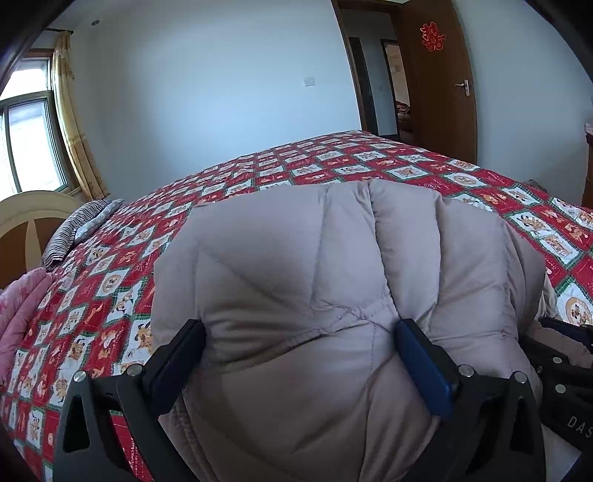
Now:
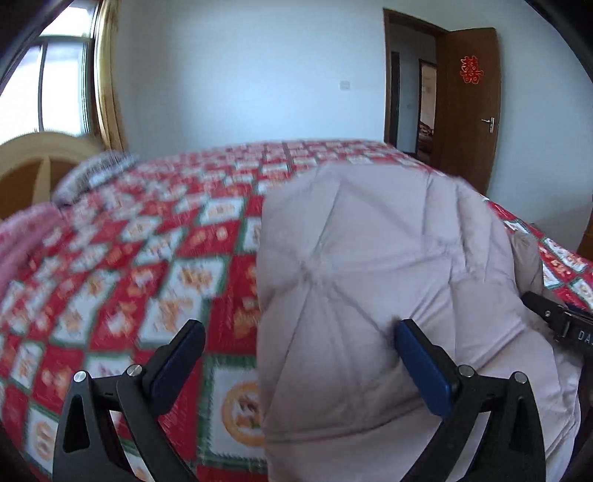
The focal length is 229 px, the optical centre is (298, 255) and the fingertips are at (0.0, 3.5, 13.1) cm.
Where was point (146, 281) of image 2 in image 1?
[111, 343]
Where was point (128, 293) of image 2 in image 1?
[98, 357]
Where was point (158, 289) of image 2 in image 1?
[119, 351]
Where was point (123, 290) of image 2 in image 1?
[95, 354]
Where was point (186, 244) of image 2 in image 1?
[143, 297]
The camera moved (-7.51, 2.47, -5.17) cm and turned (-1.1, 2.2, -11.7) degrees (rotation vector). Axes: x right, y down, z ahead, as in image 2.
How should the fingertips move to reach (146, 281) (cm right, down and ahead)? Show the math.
Match in image 1: (111, 343)
Lens distortion: too large to triangulate
Depth by eye: about 25.9 cm
Right of the camera: about -20.7 cm
Down from the camera: about 3.6 cm
Offset = (right, down, depth) - fingertips = (-20.7, 3.6, 25.9) - (0.0, 3.5, 13.1) = (-20.7, 0.1, 12.8) cm
Between the fingers? no
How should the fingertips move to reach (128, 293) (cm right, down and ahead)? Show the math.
Match in image 1: (98, 357)
Lens distortion: too large to triangulate
Depth by eye: about 24.1 cm
Right of the camera: about -22.9 cm
Down from the camera: about 5.1 cm
Offset = (right, down, depth) - fingertips = (-22.9, 5.1, 24.1) - (0.0, 3.5, 13.1) = (-22.9, 1.6, 11.0) cm
Between the fingers? no
